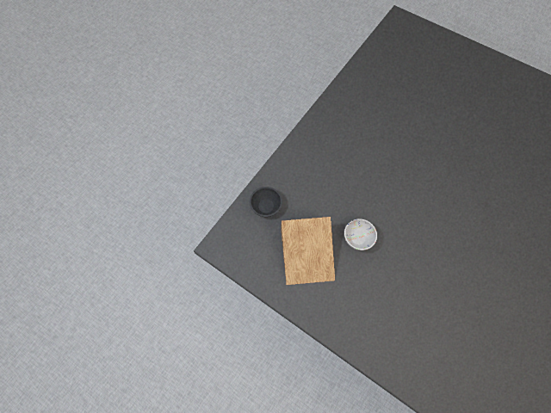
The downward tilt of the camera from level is 66 deg.
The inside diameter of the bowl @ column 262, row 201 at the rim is 8 centimeters.
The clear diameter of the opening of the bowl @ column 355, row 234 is 8 centimeters.
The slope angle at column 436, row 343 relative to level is 0 deg.
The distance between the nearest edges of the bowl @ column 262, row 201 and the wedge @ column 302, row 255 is 4 centimeters.
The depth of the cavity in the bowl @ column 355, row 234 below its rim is 3 centimeters.
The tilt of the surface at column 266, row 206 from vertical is 90 deg.
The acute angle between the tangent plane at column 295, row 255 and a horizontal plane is 26 deg.
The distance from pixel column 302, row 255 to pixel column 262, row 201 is 20 centimeters.
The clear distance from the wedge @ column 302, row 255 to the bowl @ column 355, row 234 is 4 centimeters.
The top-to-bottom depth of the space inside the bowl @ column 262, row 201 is 3 centimeters.
